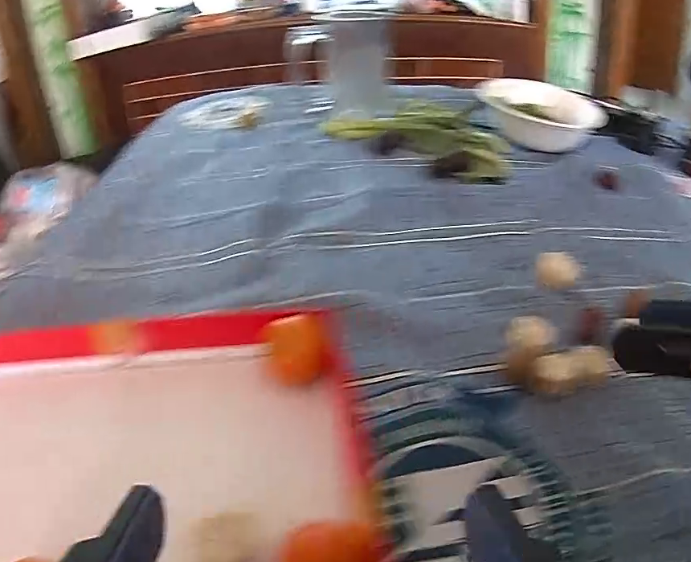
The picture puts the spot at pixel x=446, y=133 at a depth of fifty-three centimetres.
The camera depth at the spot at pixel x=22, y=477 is nineteen centimetres.
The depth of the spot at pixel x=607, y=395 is twenty-five centimetres.
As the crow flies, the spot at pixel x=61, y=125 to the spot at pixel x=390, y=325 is one hundred fifty-three centimetres.
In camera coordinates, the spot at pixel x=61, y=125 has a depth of one hundred thirty-seven centimetres.
